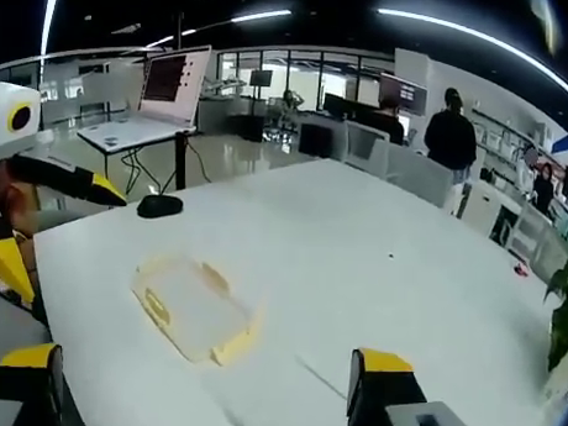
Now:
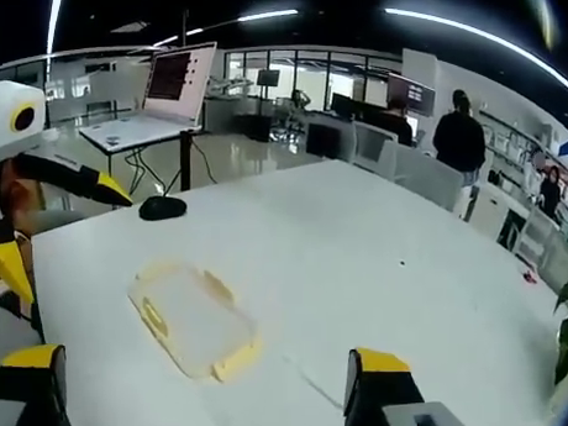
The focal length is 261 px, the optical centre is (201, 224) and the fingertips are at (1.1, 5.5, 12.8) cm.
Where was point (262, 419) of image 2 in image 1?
[261, 400]
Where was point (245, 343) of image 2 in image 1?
[241, 329]
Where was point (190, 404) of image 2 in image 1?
[192, 386]
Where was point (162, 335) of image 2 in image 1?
[164, 322]
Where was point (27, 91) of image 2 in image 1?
[23, 92]
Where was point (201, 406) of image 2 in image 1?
[202, 388]
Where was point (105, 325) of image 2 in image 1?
[108, 315]
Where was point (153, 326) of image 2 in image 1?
[155, 314]
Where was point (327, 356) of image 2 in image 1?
[323, 344]
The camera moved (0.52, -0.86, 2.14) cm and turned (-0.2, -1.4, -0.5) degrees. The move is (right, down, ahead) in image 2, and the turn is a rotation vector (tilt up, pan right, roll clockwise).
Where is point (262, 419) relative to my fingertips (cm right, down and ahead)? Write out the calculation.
Match in image 1: (261, 400)
Lens distortion: too large to triangulate
Depth ≈ 19.9 cm
Right of the camera ≈ 6.0 cm
Down from the camera ≈ 19.1 cm
Offset = (right, down, depth) - fingertips = (6.0, 19.1, 19.9) - (1.1, 5.5, 12.8) = (4.9, 13.6, 7.1) cm
Between the fingers? no
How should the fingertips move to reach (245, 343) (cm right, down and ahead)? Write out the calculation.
Match in image 1: (241, 329)
Lens distortion: too large to triangulate
Depth ≈ 28.4 cm
Right of the camera ≈ 5.2 cm
Down from the camera ≈ 14.0 cm
Offset = (right, down, depth) - fingertips = (5.2, 14.0, 28.4) - (1.1, 5.5, 12.8) = (4.1, 8.5, 15.6) cm
Between the fingers? no
